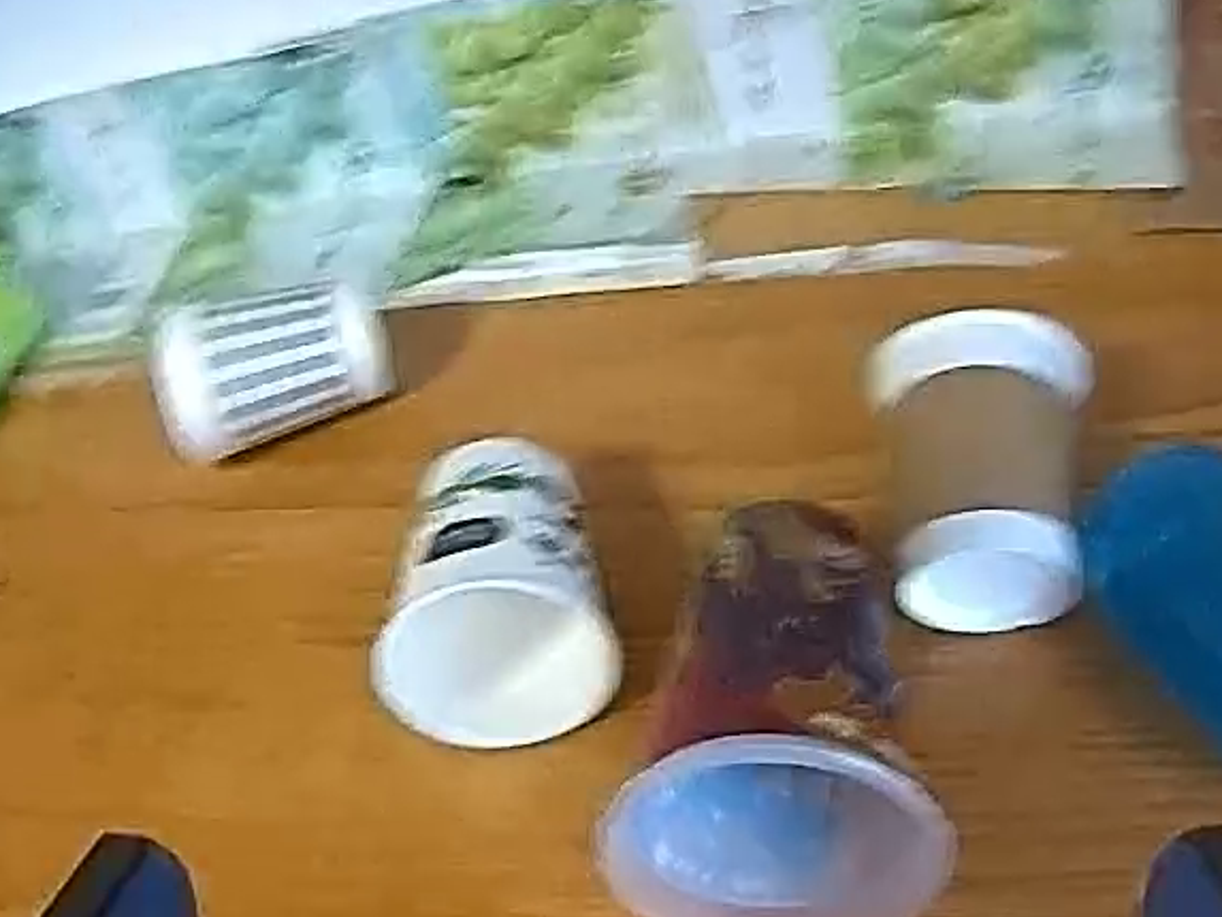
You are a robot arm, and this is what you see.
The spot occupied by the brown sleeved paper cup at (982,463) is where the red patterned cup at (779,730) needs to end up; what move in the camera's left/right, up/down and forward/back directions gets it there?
right: 6.8 cm, up: 6.6 cm, forward: 7.8 cm

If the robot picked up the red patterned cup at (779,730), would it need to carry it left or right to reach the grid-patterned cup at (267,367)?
left

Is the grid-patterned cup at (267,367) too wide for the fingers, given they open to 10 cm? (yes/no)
no

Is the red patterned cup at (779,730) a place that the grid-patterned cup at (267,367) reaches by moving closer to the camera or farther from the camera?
closer

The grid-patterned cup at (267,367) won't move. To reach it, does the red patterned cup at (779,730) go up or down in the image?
up

